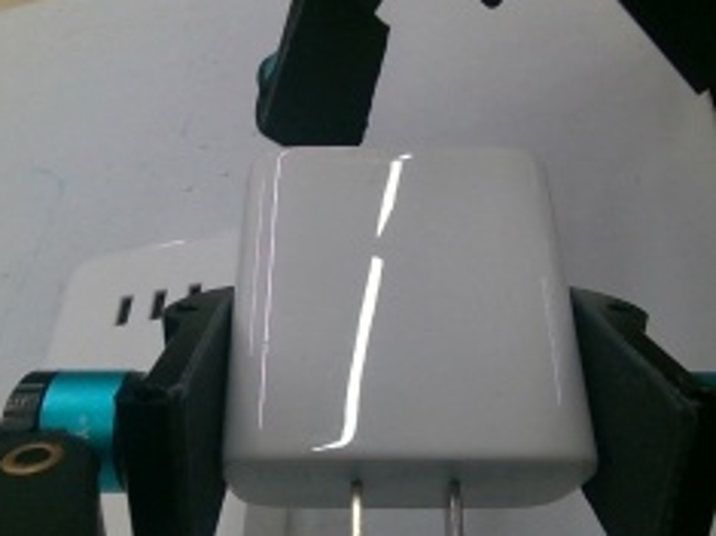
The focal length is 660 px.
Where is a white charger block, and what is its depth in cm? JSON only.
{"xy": [406, 391], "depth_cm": 7.7}
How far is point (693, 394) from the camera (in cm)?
6.3
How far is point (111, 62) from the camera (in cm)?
40.8
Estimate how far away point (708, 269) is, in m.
0.214
